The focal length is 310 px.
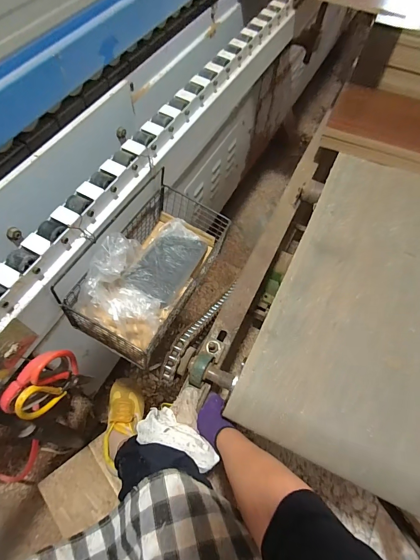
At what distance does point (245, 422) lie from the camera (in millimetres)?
496

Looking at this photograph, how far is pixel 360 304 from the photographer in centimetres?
60.2

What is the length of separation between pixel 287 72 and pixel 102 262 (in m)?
1.525

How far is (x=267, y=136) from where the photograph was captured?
5.541 feet

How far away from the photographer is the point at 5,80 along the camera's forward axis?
39.0cm

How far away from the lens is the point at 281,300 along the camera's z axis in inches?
22.94

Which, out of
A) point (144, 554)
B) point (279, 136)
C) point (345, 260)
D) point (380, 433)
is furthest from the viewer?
point (279, 136)

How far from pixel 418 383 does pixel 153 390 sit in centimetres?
87.6

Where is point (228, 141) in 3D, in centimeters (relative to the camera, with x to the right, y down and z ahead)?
(6.5, -50.0, 120.1)

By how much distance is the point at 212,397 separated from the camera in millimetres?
603

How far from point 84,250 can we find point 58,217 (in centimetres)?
4.8

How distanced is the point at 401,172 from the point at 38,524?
4.698 feet

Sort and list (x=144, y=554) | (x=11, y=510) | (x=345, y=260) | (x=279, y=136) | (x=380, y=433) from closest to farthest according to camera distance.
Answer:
1. (x=144, y=554)
2. (x=380, y=433)
3. (x=345, y=260)
4. (x=11, y=510)
5. (x=279, y=136)

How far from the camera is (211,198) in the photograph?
4.114ft

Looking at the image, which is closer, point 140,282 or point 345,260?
point 140,282

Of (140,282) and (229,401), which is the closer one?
(140,282)

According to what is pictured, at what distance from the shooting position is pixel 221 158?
1.182m

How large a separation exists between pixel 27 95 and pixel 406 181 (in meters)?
0.795

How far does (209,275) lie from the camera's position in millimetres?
1472

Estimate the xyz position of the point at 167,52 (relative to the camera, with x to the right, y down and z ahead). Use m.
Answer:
(-0.086, -0.449, 0.665)

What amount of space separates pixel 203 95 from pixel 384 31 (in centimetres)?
67.0

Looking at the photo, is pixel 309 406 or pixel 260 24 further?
pixel 260 24

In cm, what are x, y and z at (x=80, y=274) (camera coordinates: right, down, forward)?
(-17.2, -0.6, 41.3)
